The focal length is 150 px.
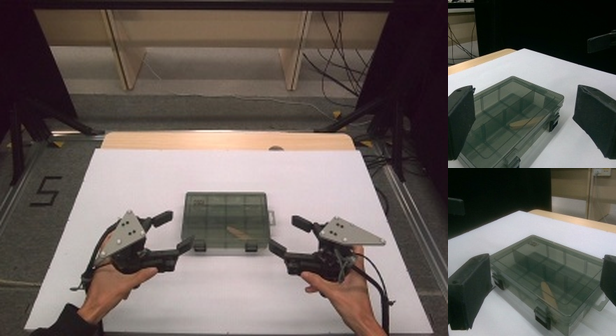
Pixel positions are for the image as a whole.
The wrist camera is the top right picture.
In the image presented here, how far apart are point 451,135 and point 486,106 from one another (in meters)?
0.259

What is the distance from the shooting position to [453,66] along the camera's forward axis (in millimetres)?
512

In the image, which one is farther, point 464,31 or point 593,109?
point 464,31

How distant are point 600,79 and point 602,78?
0.058 ft

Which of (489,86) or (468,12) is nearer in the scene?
(489,86)

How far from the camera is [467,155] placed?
181 millimetres

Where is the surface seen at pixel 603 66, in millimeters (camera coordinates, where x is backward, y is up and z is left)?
(-915, 101, -402)

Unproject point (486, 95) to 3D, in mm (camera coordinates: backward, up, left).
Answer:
(-303, -24, 94)

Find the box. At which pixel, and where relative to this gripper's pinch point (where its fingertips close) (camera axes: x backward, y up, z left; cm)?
[505, 101], offset (-22.9, -3.3, 5.7)

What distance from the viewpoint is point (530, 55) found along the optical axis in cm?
63.1

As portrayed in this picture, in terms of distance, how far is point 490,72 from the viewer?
46.2 cm

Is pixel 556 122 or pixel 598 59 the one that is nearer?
pixel 556 122

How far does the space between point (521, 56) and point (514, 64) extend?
0.094 metres

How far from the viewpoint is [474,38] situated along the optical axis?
72.10 inches

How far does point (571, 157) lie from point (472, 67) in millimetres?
383

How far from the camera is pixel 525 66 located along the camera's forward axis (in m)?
0.527

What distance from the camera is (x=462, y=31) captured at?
166.0cm

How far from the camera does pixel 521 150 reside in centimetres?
22.0
